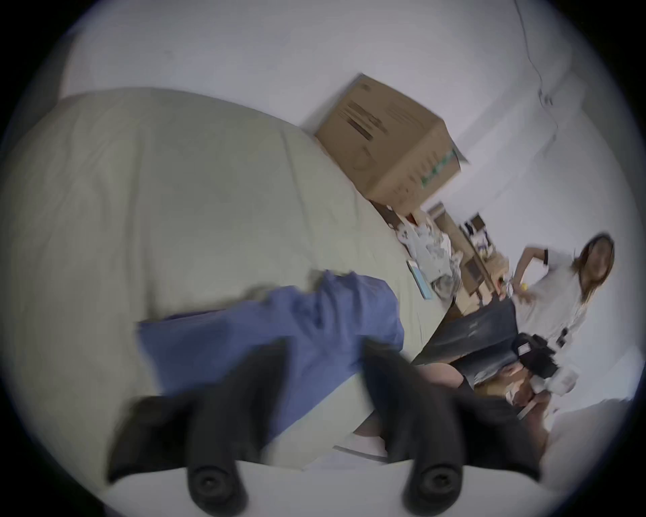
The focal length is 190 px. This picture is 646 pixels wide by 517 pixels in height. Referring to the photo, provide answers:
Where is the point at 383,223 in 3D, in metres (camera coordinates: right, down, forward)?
(0.259, -0.153, 0.785)

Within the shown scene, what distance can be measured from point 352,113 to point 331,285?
3.270 ft

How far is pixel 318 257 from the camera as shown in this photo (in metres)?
0.382

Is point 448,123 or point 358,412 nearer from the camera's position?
point 358,412

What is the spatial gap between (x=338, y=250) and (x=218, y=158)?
0.361 meters

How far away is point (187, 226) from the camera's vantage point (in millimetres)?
236

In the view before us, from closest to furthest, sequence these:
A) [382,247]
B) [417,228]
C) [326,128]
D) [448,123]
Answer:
[382,247] < [417,228] < [326,128] < [448,123]

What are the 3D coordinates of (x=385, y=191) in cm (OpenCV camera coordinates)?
(29.5, -32.3, 84.4)

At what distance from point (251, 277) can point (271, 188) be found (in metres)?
0.248

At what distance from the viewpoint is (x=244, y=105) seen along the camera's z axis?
70.4 centimetres

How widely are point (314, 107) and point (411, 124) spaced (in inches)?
23.03

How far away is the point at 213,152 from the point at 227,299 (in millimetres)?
367

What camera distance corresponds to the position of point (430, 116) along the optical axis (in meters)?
0.562

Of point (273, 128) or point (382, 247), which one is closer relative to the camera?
point (382, 247)

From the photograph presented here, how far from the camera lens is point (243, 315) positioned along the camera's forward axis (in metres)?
0.200

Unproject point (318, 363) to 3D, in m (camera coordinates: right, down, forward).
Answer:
(-0.006, 0.137, 0.228)

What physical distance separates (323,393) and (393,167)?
0.819 metres

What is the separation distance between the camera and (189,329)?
0.507 ft

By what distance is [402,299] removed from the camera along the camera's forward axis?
1.679ft

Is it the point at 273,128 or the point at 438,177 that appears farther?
the point at 438,177

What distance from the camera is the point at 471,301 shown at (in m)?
1.228

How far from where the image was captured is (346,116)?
0.867 meters

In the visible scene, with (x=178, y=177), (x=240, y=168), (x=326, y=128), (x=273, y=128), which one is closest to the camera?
(x=178, y=177)
